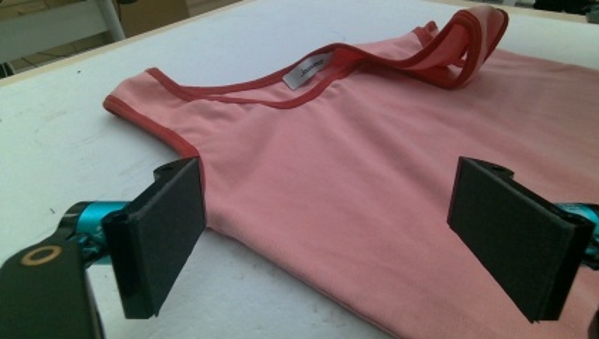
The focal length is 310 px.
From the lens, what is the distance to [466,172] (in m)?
0.095

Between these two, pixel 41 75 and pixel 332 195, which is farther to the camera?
pixel 41 75

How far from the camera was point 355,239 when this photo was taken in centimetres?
14.9

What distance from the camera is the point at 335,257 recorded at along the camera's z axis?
0.141m

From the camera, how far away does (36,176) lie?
185mm

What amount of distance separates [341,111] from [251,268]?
0.142 meters

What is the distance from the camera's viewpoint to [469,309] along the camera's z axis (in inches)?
4.83

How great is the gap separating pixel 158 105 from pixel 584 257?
0.254m

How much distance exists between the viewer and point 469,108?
233 mm

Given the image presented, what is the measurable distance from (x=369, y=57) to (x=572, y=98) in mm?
163

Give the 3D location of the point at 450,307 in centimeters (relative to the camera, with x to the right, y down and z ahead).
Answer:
(6.1, 5.6, 12.4)

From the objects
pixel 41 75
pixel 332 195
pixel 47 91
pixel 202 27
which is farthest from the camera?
pixel 202 27

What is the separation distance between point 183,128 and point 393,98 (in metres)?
0.162

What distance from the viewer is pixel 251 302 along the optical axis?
12.6cm

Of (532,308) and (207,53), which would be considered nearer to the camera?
(532,308)

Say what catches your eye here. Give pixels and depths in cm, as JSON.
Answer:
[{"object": "pink cloth", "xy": [354, 176], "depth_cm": 18.1}]

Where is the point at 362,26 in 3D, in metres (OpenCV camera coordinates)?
(0.081, -0.184, 0.395)

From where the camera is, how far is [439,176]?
18.0 cm
